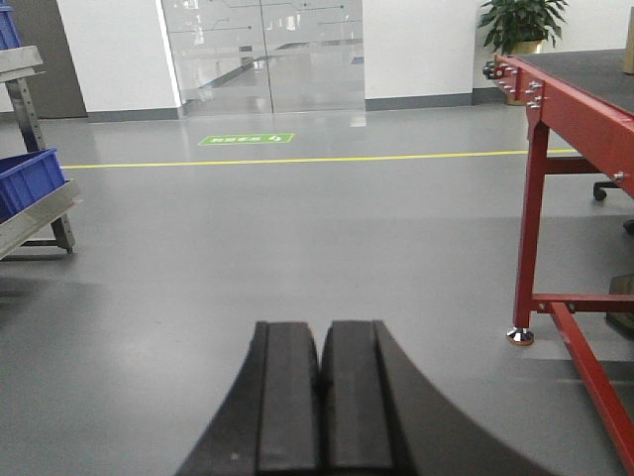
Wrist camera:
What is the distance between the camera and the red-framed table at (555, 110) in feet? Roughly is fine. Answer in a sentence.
The red-framed table at (555, 110) sits about 4 feet away.
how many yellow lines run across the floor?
There is one yellow line across the floor.
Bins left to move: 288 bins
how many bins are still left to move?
288 bins
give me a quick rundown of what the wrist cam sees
It's an indoor work area with a smooth grey floor. A red metal frame with a dark top stands on the right, and a metal rack holding blue bins is at the left edge. White walls and greenery are in the background, with the dark gripper jaws at the bottom.
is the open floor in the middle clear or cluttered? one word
Clear
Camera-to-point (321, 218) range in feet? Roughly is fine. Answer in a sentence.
It's 8 feet away.
